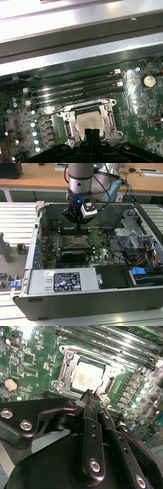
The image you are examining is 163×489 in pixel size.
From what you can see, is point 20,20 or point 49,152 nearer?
point 49,152

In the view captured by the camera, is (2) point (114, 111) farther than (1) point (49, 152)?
Yes

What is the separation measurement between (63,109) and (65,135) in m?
0.044

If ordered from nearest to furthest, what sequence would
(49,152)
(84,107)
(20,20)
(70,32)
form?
(70,32)
(49,152)
(84,107)
(20,20)

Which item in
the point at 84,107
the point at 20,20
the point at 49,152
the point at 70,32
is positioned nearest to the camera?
the point at 70,32

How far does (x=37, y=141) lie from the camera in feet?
0.713

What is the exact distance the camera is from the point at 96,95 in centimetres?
22.6

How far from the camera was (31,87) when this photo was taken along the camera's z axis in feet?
0.731

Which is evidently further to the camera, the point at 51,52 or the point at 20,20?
the point at 20,20

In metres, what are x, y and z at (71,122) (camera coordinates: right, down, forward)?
(-0.016, 0.067, 0.219)

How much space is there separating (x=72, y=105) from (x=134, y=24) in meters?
0.170

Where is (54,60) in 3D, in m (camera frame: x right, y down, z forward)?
(-0.016, -0.012, 0.080)

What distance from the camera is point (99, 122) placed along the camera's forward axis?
0.219 m

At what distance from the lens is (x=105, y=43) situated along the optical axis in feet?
0.264

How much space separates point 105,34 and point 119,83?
149mm

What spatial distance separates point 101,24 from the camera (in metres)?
0.080

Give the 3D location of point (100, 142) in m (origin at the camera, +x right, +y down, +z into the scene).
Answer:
(0.017, 0.054, 0.118)

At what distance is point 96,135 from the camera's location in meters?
0.138

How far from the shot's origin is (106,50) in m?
0.081

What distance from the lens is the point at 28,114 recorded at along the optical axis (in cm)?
22.3

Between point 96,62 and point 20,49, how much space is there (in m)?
0.126

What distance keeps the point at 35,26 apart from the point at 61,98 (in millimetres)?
145

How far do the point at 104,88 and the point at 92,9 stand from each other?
15.3 cm
